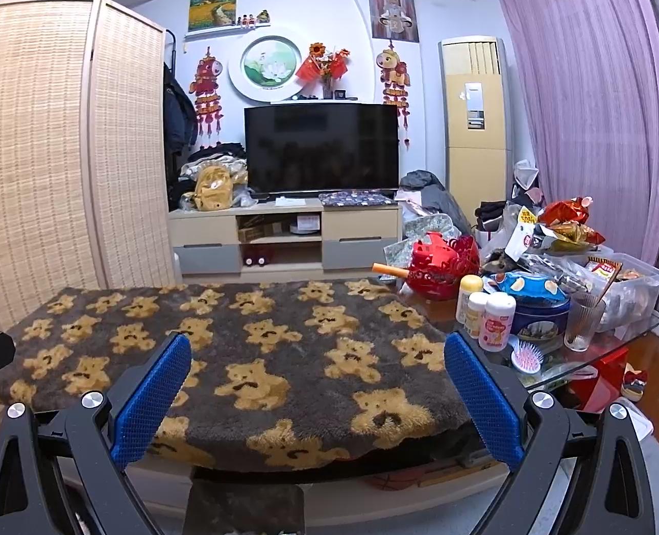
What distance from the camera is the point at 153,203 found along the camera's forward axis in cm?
122.9

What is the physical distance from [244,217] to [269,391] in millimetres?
1575

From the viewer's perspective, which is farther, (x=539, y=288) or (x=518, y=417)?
(x=539, y=288)

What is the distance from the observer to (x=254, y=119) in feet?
6.43

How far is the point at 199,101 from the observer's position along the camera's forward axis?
78.94 inches

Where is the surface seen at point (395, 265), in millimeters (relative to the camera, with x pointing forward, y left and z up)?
(1857, -397, 7)

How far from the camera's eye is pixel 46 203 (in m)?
0.69

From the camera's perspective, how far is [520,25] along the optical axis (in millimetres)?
1433

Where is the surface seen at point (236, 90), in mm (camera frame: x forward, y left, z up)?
(2008, 687, 1322)

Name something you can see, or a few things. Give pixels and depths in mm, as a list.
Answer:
- bin (242, 498): 415 mm

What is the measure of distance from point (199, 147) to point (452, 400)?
2.31 metres

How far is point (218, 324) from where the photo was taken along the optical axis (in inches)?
25.59

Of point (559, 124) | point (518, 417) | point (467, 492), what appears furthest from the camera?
point (559, 124)

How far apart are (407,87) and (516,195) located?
116.1 centimetres

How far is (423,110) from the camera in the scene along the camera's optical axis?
2.17 m

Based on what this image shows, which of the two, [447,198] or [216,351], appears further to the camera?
[447,198]

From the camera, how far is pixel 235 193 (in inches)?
75.06

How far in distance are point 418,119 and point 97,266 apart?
2.31 meters
